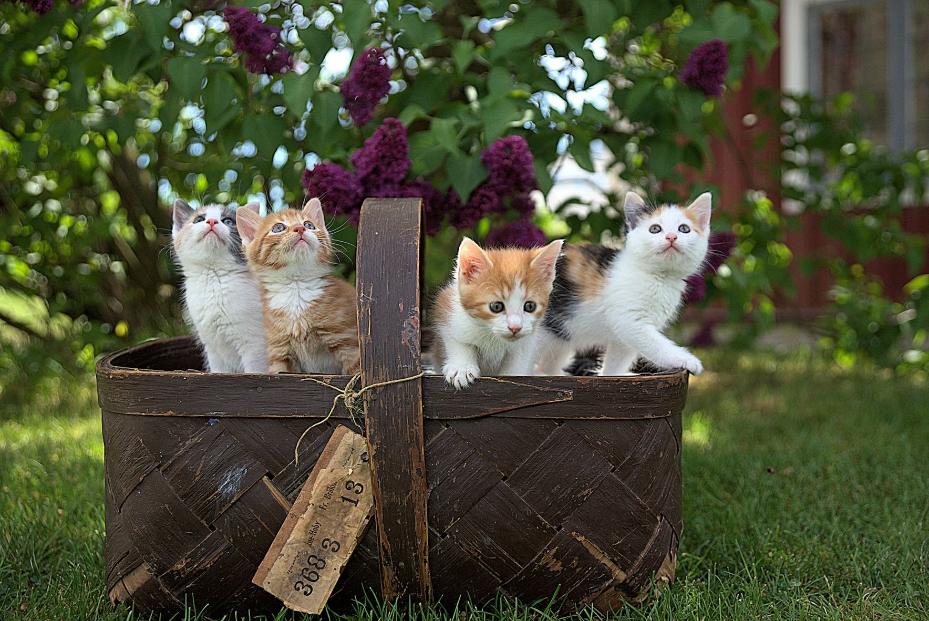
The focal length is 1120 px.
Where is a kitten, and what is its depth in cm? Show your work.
Pixel: (628, 290)
Edges: (557, 374), (708, 194)
Apparent size = √((708 - 557)² + (374 - 194)²) = 235 px
True size ≈ 21.8 cm
Distance from the camera = focal length × true size / apparent size = 1120 × 21.8 / 235 = 103.9 cm
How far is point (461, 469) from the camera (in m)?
0.91
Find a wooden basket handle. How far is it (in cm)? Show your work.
Pixel: (395, 399)
Edges: (384, 198), (403, 597)
Apparent size = √((403 - 384)² + (597 - 198)²) = 399 px
True size ≈ 31.6 cm
Distance from the camera = focal length × true size / apparent size = 1120 × 31.6 / 399 = 88.7 cm
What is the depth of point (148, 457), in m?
0.93
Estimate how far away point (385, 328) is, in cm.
87.7
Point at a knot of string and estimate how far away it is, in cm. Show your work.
Pixel: (348, 400)
Edges: (293, 446), (422, 371)
Apparent size = √((422 - 293)² + (446 - 371)²) = 149 px
True size ≈ 11.9 cm
Distance from the camera = focal length × true size / apparent size = 1120 × 11.9 / 149 = 89.4 cm
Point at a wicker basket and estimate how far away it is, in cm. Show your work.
Pixel: (426, 463)
Edges: (106, 454), (677, 477)
Apparent size = √((677 - 106)² + (477 - 454)²) = 571 px
True size ≈ 46.9 cm
Distance from the camera = focal length × true size / apparent size = 1120 × 46.9 / 571 = 92.0 cm
